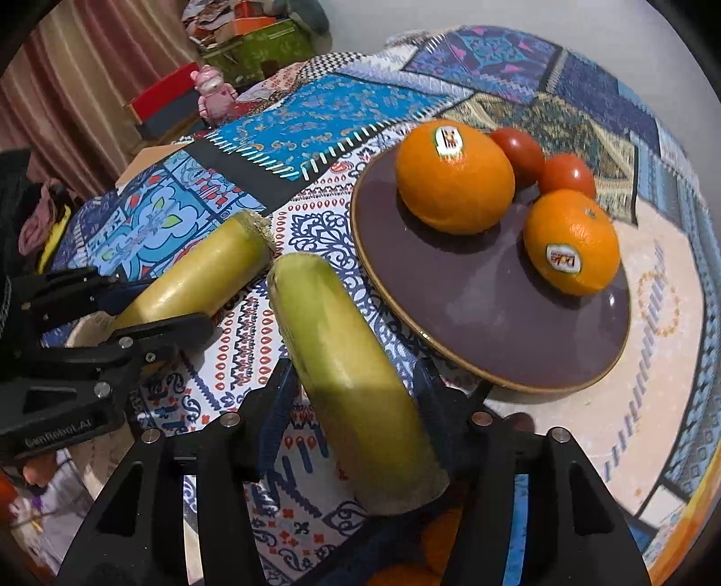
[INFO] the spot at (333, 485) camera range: 9.8 cm
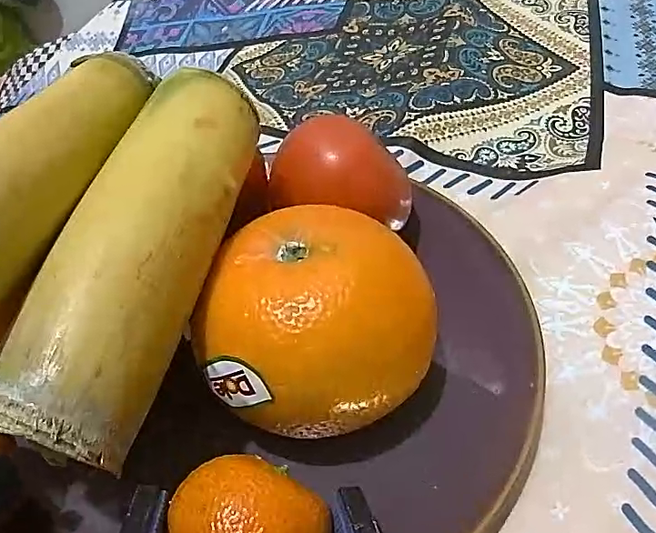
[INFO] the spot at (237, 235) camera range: 14.5 cm
